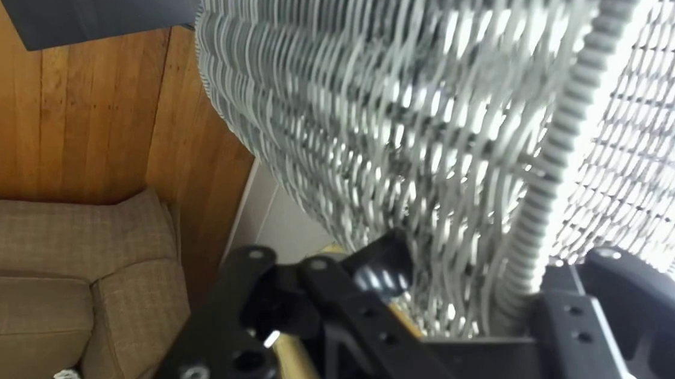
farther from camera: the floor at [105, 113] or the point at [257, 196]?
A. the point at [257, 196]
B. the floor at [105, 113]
A

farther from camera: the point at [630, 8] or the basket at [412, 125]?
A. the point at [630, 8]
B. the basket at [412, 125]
B

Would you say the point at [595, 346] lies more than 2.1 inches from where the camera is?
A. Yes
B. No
A

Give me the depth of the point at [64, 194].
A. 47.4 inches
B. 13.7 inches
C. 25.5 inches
A

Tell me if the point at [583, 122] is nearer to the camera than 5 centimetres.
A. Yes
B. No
B

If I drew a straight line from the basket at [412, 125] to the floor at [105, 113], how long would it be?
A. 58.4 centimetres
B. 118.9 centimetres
B

